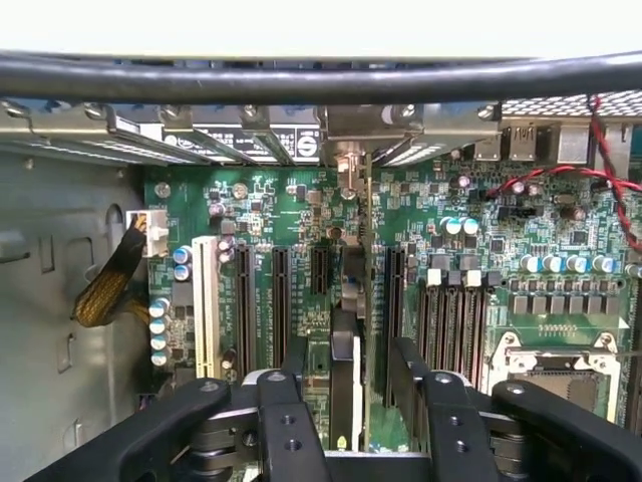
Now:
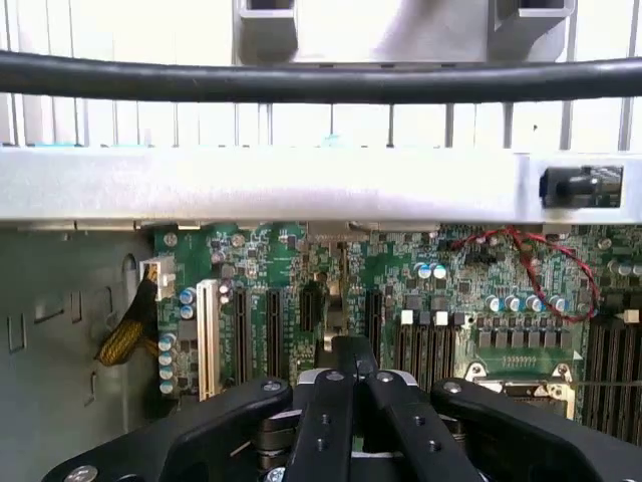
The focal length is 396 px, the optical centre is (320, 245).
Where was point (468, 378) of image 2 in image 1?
[500, 349]
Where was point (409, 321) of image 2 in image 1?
[437, 282]
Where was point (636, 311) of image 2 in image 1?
out of view
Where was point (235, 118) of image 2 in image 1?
hidden
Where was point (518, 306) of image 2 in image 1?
[558, 267]
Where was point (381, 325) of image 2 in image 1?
[403, 289]
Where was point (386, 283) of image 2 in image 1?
[409, 241]
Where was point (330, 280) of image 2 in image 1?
[345, 236]
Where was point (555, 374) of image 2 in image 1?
[597, 344]
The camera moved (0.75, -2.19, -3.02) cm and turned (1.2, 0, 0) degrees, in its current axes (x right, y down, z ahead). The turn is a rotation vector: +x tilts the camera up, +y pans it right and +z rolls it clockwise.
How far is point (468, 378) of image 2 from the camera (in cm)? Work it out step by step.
Match in image 1: (500, 349)
Lens distortion: small
Corrected for the turn = (500, 349) rotated by (-1.2, 0, 0) degrees = (501, 358)
Parallax in x = 501 - 468 = 33 px
Pixels from centre = 501 - 320 = 181 px
Depth = (focal length · move right - pixels from centre · move ahead) / parallax = (396 · 0.75 - 181 · (-3.02)) / 33 = (297 - (-546.62)) / 33 = 843.62 / 33 = 25.6 cm
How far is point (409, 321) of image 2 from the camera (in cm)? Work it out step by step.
Match in image 1: (437, 282)
Lens distortion: small
Corrected for the turn = (437, 282) rotated by (-1.2, 0, 0) degrees = (437, 290)
Parallax in y = 290 - 321 = -31 px
Pixels from centre = 290 - 245 = 45 px
Depth = (focal length · move down - pixels from centre · move ahead) / parallax = (396 · (-2.19) - 45 · (-3.02)) / (-31) = (-867.24 - (-135.9)) / (-31) = -731.34 / (-31) = 23.6 cm
